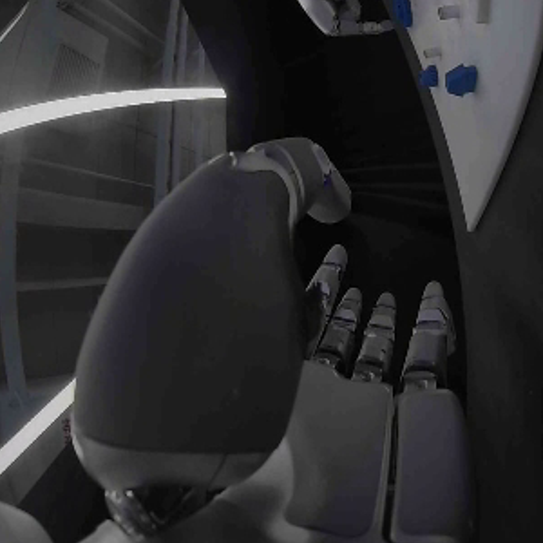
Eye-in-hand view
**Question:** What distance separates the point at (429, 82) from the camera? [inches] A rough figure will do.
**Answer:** 8 in.

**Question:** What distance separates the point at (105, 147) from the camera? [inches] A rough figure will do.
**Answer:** 73 in.

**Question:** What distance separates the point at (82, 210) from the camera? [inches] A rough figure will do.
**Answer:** 63 in.

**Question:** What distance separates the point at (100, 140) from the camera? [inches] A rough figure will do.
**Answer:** 71 in.

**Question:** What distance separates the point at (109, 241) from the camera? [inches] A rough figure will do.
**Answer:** 77 in.

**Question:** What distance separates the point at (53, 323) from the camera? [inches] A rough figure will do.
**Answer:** 63 in.

